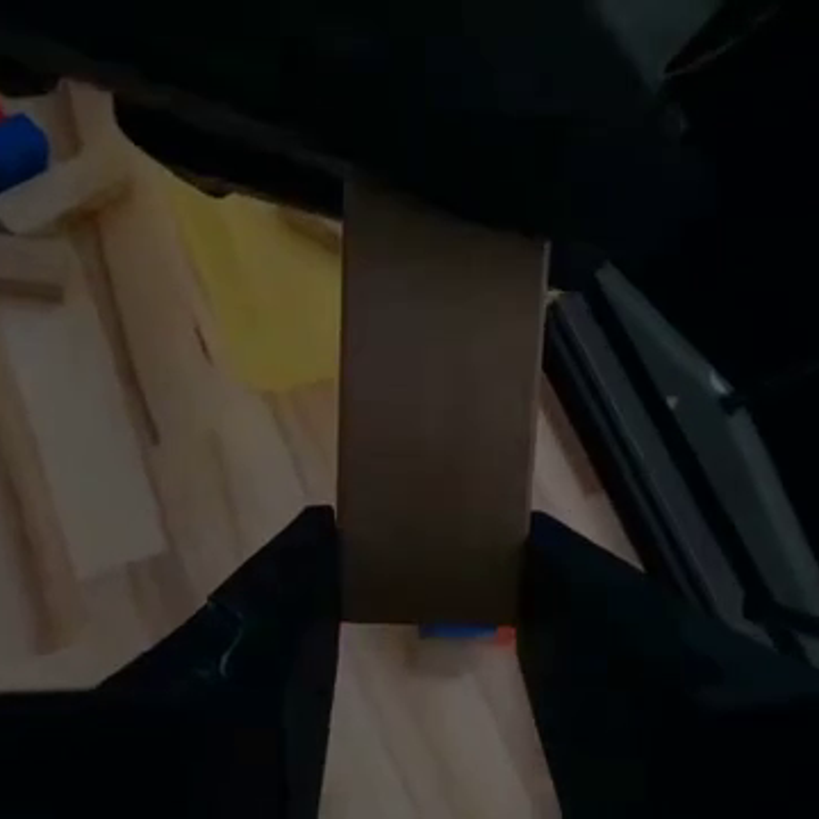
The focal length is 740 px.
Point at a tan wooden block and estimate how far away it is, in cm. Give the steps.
Location: (437, 422)
Endpoints: (433, 622), (447, 217)
Apparent size = √((447 - 433)² + (622 - 217)²) = 405 px
Actual size ≈ 5.2 cm
Distance = focal length · actual size / apparent size = 740 · 5.2 / 405 = 9.5 cm
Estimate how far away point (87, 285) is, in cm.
37.8
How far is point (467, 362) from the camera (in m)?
0.094
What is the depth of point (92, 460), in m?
0.341
